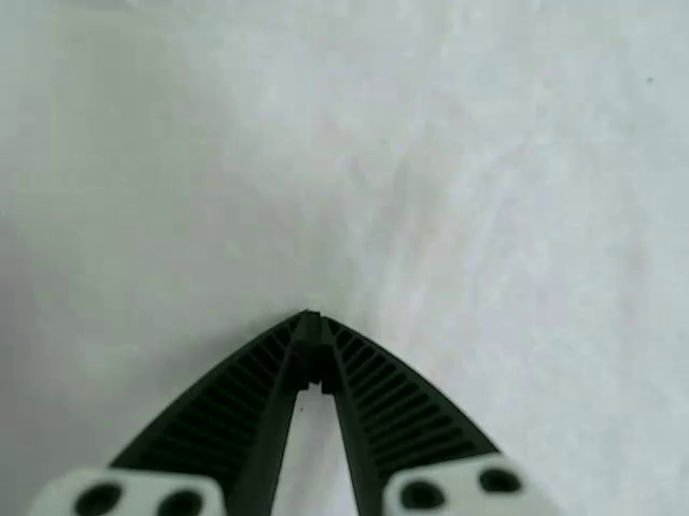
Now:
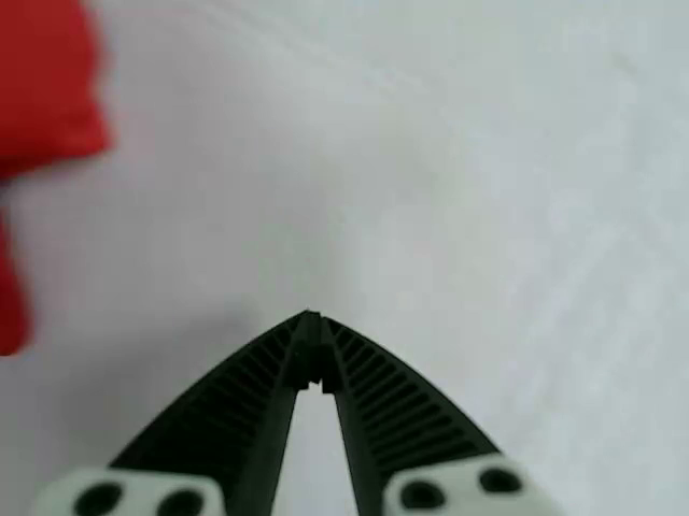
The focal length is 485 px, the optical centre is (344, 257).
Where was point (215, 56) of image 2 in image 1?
out of view
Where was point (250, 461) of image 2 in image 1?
on the gripper
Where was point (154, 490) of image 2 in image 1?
on the gripper
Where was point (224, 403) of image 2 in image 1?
on the gripper
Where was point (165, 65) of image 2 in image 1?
out of view
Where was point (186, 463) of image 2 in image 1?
on the gripper
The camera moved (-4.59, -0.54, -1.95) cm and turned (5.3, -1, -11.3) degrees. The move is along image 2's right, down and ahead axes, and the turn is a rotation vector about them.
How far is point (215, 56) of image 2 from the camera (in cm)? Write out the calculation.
In image 1: out of view, so can't triangulate
Depth by eye ≈ 16.7 cm
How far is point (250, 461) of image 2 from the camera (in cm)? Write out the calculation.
In image 1: it moves with the camera, so can't triangulate
Depth by eye ≈ 8.3 cm
